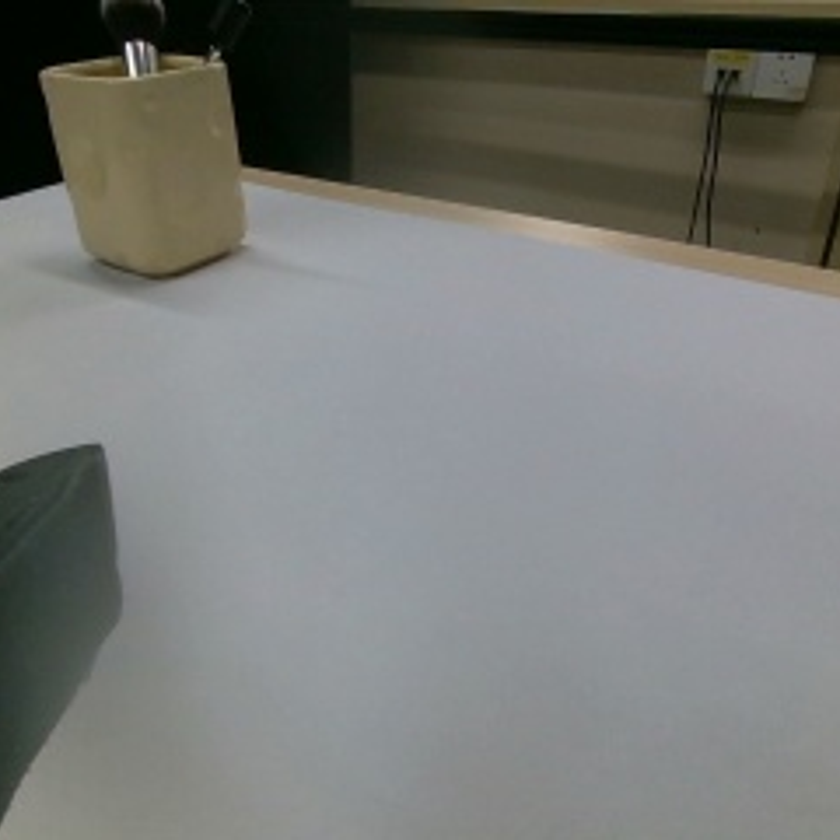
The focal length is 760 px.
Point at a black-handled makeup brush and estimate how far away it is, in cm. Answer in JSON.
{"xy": [141, 47], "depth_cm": 41.4}
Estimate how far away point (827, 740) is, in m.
0.178
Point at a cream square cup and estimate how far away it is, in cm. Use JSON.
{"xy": [141, 131], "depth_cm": 39.4}
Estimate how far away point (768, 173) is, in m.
1.355
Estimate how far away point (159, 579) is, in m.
0.230
